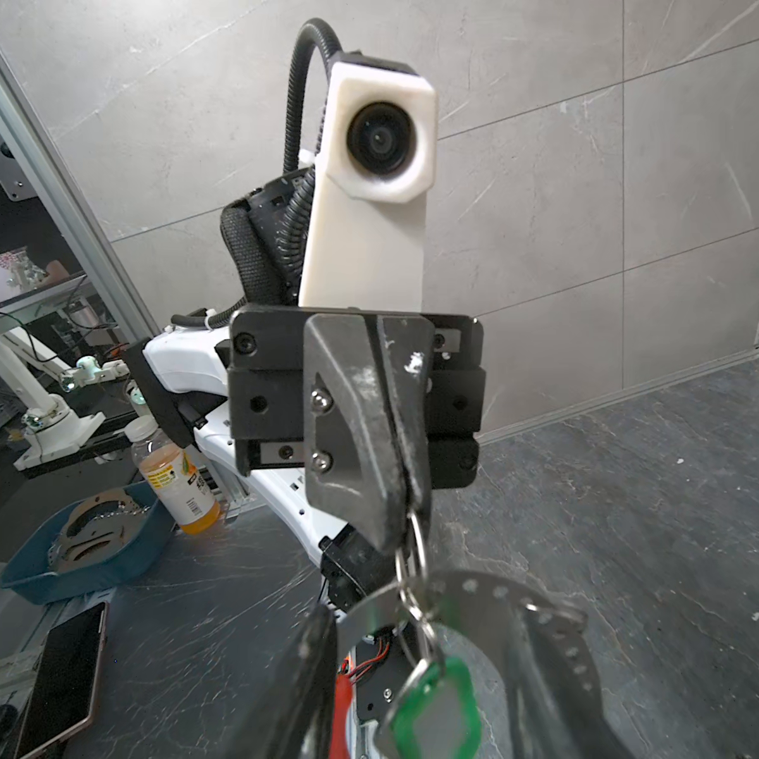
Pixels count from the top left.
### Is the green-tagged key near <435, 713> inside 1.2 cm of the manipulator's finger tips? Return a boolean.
false

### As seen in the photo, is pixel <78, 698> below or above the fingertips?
below

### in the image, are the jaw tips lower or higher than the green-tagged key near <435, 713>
higher

